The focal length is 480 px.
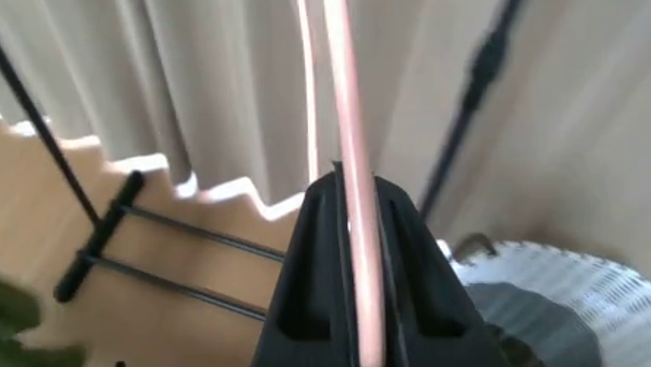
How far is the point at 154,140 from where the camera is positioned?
115.5 centimetres

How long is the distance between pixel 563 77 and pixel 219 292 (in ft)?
2.721

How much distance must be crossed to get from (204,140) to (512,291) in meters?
0.733

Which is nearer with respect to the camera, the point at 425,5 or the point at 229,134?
the point at 425,5

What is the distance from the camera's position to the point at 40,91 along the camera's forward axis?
110.0cm

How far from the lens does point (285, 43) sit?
2.671ft

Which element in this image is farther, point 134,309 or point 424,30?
point 134,309

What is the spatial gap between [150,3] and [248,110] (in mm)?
271

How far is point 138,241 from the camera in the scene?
3.820 ft

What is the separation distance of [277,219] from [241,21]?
21.66 inches

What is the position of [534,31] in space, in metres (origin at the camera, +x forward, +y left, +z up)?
(0.717, -0.307, 0.223)

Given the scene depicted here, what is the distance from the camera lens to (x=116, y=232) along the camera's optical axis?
3.859 feet

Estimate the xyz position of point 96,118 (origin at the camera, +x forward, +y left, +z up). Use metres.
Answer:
(1.069, 0.514, 0.145)

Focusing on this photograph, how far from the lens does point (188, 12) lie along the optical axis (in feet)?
2.669

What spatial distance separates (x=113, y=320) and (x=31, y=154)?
55.3 cm

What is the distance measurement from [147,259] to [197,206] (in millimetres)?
182

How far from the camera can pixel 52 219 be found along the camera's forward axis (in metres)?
1.181

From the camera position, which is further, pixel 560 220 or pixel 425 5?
pixel 560 220

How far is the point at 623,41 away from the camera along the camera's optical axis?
708 mm

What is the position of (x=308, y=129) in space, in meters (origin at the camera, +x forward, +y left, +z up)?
(1.021, 0.036, 0.112)

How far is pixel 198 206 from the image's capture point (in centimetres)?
122.7
